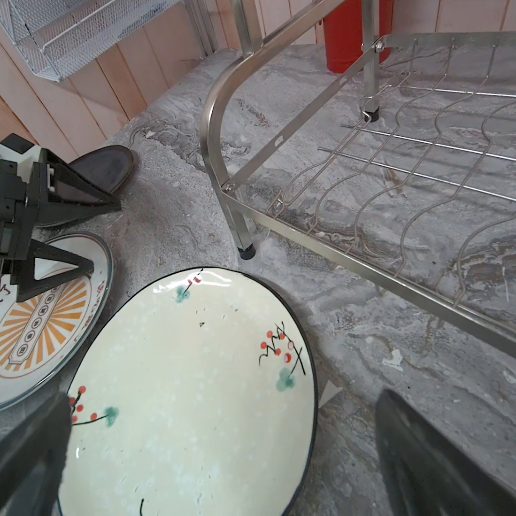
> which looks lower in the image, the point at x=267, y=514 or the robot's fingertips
the point at x=267, y=514
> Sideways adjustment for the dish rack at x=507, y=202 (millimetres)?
238 millimetres to the right
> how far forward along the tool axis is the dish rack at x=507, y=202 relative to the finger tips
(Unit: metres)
0.175 metres
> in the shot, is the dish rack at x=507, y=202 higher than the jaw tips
yes
